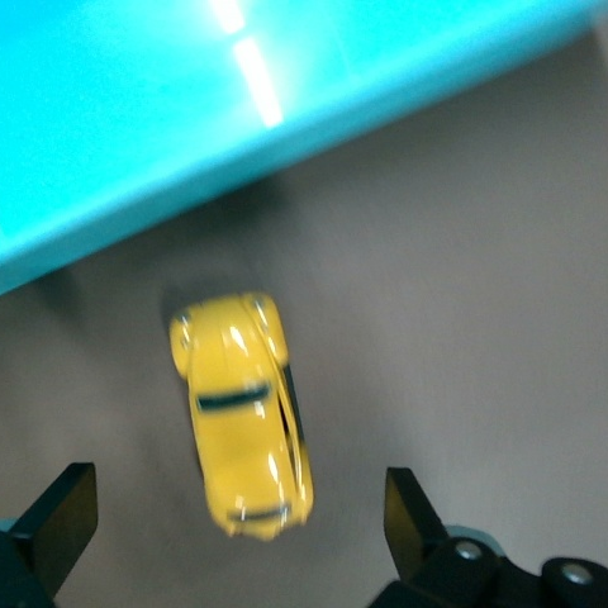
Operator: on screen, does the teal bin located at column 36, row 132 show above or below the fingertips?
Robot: Above
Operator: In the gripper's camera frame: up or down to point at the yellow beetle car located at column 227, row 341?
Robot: Up
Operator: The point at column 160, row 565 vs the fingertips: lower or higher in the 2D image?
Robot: Lower
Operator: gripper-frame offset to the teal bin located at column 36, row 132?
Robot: Left by 9.4 centimetres, then up by 13.5 centimetres, then forward by 6.2 centimetres
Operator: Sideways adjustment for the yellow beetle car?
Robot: Left by 0.7 centimetres
